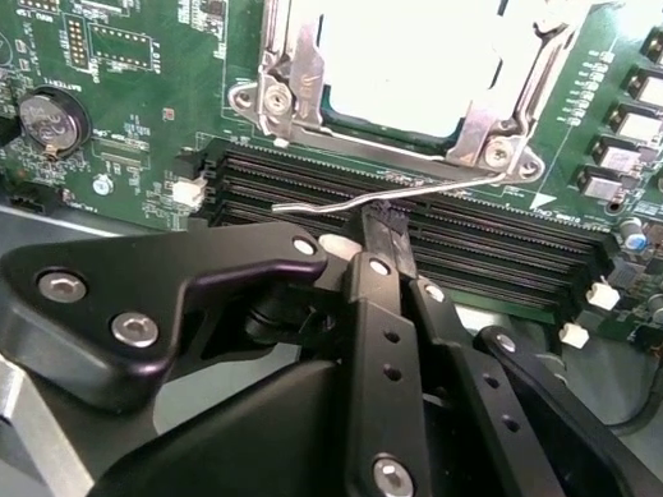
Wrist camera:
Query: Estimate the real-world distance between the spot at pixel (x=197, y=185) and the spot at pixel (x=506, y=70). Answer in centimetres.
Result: About 10.0 cm.
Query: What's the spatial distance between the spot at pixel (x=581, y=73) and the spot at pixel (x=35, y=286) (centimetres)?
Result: About 14.3 cm.
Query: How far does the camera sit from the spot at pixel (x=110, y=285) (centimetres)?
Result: About 8.0 cm.
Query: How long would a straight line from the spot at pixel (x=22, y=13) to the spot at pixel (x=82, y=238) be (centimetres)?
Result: About 8.0 cm.
